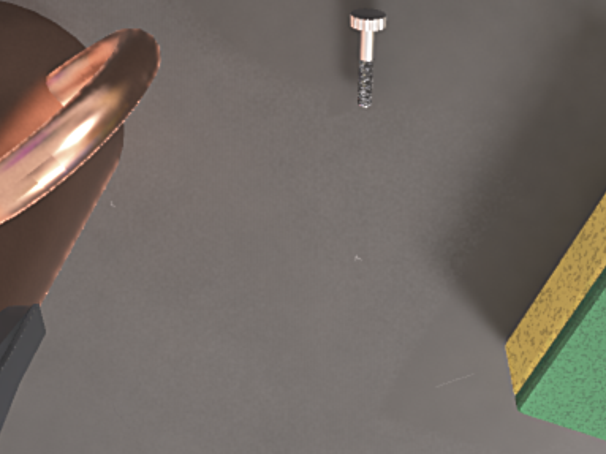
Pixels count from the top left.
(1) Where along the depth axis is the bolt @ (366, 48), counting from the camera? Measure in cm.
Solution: 22.1
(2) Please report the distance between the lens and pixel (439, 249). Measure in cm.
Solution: 26.2
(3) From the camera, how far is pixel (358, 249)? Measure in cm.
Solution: 26.4
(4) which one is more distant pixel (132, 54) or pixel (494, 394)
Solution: pixel (494, 394)
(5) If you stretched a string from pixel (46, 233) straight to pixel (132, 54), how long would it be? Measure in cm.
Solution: 4.6
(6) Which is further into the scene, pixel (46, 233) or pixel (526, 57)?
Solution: pixel (526, 57)
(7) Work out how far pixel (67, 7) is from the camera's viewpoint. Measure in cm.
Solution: 22.9
